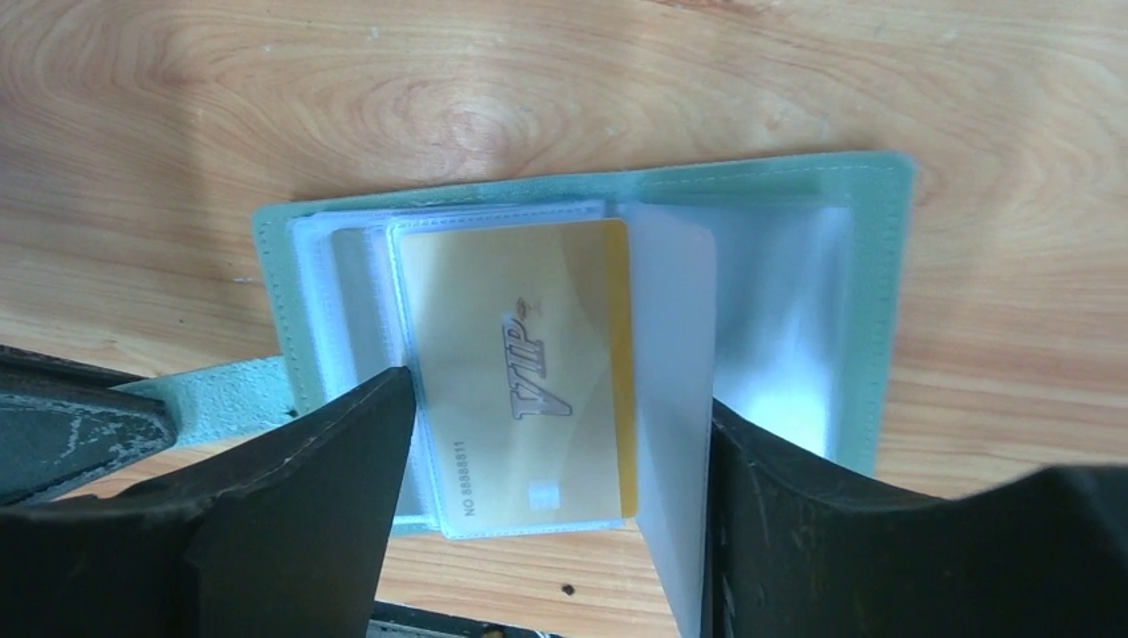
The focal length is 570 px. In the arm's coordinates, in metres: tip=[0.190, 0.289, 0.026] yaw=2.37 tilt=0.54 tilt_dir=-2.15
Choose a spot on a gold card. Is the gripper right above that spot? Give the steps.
Gold card: pixel (515, 291)
Spot straight below the gripper: (535, 384)
Offset right in the picture ≈ -0.004 m
Offset up in the picture ≈ 0.026 m
Picture right, in the arm's axes = (cos(yaw), sin(yaw)) = (cos(2.37), sin(2.37)) = (-0.717, 0.697)
Picture up, in the arm's axes = (-sin(yaw), cos(yaw)) = (-0.697, -0.717)
Move = offset right × picture right + offset up × picture up = -0.004 × (-0.717, 0.697) + 0.026 × (-0.697, -0.717) = (-0.015, -0.021) m
Goal = tip + move = (0.190, 0.289) + (-0.015, -0.021) = (0.175, 0.268) m
Distance to move = √((-0.015)² + (-0.021)²) = 0.026 m
Lined up (within 0.02 m)? 0.026 ≥ 0.02, so no
